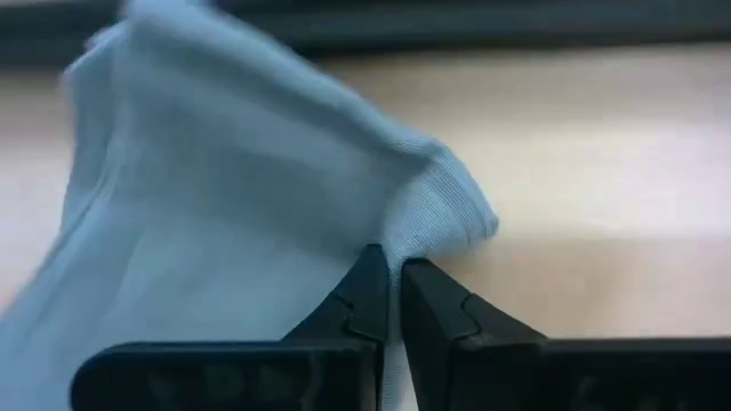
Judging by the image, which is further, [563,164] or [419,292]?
[563,164]

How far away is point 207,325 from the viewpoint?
0.12m

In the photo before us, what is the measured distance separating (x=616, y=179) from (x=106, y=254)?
15.7cm

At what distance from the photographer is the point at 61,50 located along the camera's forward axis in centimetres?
11.7

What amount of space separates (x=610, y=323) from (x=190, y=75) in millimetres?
145

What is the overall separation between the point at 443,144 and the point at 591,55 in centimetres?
5.0

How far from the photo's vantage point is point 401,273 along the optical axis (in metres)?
0.09

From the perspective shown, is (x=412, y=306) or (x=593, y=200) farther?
(x=593, y=200)

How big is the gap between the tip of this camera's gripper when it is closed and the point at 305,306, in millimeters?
31

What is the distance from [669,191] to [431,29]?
83 millimetres

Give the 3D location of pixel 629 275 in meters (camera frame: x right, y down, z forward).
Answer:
(0.078, 0.021, 0.108)

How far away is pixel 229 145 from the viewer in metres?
0.12

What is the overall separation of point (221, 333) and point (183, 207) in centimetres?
4.2

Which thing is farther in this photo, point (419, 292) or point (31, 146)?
point (31, 146)

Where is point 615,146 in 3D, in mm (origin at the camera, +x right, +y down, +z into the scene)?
(73, -17, 107)

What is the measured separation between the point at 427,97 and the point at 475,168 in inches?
0.99

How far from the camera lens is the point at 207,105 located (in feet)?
0.37

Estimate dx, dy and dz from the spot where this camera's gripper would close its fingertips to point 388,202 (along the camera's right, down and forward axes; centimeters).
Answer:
(-0.3, -1.9, 0.2)

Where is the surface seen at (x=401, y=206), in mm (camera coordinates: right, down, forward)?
(11, 1, 108)

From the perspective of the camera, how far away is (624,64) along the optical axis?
106mm

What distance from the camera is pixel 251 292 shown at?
0.12 m

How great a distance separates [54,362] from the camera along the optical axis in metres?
0.12

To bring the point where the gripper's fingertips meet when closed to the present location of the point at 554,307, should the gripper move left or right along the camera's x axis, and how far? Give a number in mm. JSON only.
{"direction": "right", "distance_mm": 46}

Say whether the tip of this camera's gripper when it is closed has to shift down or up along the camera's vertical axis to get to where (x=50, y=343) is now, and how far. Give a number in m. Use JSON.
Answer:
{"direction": "down", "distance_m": 0.026}

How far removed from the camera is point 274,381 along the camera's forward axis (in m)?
0.03
